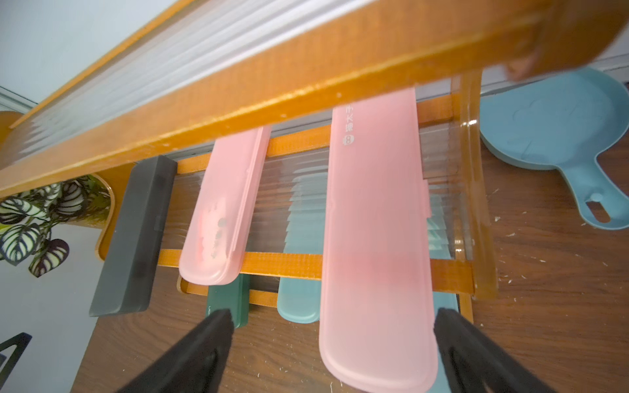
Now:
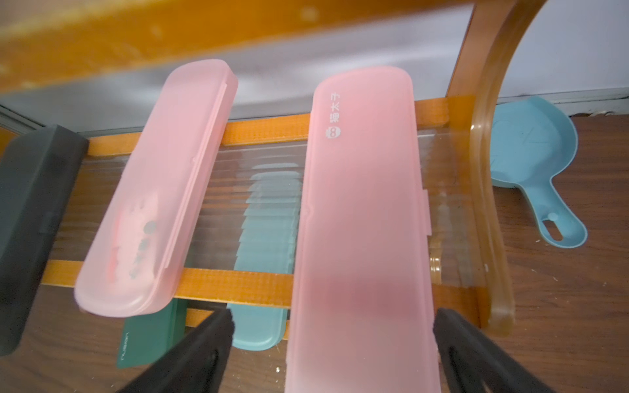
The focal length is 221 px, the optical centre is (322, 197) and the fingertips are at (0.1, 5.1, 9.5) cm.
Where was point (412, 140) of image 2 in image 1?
[414, 138]
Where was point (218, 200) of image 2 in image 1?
[267, 200]
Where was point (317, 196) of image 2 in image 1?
[338, 193]
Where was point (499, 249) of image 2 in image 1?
[486, 228]
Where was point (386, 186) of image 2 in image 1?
[392, 180]
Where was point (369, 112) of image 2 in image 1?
[378, 118]
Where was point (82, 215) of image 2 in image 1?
[178, 217]
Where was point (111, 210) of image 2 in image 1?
[196, 212]
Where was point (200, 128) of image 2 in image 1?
[250, 147]
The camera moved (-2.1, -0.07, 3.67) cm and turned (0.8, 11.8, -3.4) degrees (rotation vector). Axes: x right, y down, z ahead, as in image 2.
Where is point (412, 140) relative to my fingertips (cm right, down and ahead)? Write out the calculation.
Same point in image 1: (414, 138)
Lens distortion: small
Corrected for the turn = (414, 138) rotated by (-0.8, -11.8, 3.4) degrees = (367, 149)
Shift in x = 367 - 412 = -45 px
Pixels from centre = 367 - 322 = 45 px
Depth = (focal length * move right - pixels from centre * move ahead) / shift = (221 * (-2.1) - 45 * 3.67) / (-45) = (-464.1 - 165.15) / (-45) = -629.25 / (-45) = 14.0 cm
Right of the camera ≈ 5.7 cm
Down from the camera ≈ -3.4 cm
From the fingertips = (right, down, depth) - fingertips = (5.7, -3.4, 14.0) - (0.1, 5.1, 9.5) = (5.6, -8.5, 4.5) cm
Would closing now pinch that exact spot? no
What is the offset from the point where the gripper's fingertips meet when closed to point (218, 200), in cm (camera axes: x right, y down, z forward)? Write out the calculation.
Same point in image 1: (267, 200)
Lens distortion: small
Corrected for the turn = (267, 200) rotated by (-0.8, -11.8, 3.4) degrees = (215, 199)
Shift in x = 215 - 218 = -3 px, too small to triangulate
Depth ≈ 17.5 cm
Right of the camera = (x - centre x) * depth / focal length = (218 - 322) * 17.5 / 221 = -8.2 cm
Down from the camera = (y - centre y) * depth / focal length = (200 - 197) * 17.5 / 221 = 0.2 cm
From the fingertips = (right, down, depth) - fingertips = (-8.2, 0.2, 17.5) - (0.1, 5.1, 9.5) = (-8.3, -4.9, 8.0) cm
Would closing now pinch that exact spot? no
